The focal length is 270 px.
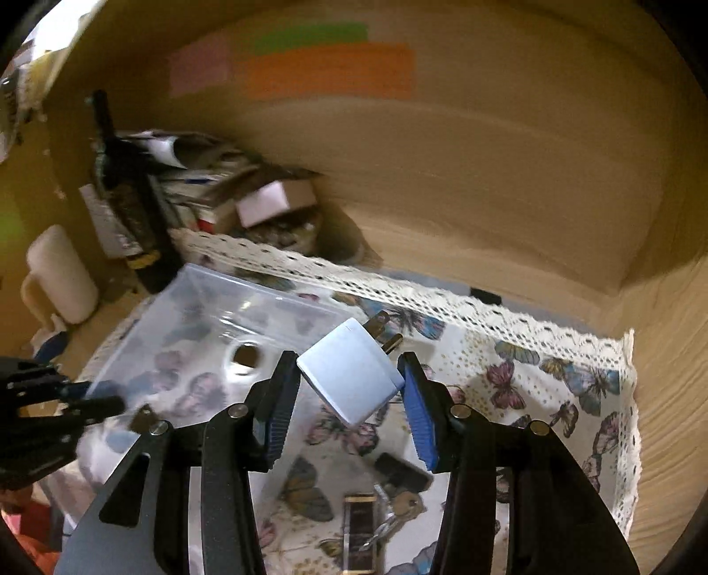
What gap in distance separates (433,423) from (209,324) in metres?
0.26

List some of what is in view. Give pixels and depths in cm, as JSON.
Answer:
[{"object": "box", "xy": [213, 309], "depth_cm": 26.2}, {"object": "white plug adapter", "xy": [350, 376], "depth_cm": 10.5}]

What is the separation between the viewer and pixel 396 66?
19.7 cm

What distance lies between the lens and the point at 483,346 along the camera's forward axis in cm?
24.6

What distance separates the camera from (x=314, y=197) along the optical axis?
13.38 inches

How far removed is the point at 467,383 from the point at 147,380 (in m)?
0.32

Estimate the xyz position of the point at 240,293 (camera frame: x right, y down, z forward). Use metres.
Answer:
(-0.089, 0.000, 0.219)

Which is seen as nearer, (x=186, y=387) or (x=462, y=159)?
(x=186, y=387)

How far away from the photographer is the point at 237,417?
72mm

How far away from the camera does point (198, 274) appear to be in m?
0.22

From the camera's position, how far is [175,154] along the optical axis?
0.786ft

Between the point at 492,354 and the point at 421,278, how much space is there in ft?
0.44

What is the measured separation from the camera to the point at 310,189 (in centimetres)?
33.1

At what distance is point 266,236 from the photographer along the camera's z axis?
301 millimetres

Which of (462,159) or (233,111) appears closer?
(462,159)

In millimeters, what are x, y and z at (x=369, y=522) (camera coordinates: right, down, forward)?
(16, 160, 142)

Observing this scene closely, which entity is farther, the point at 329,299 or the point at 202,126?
the point at 202,126

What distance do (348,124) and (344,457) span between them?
0.32m
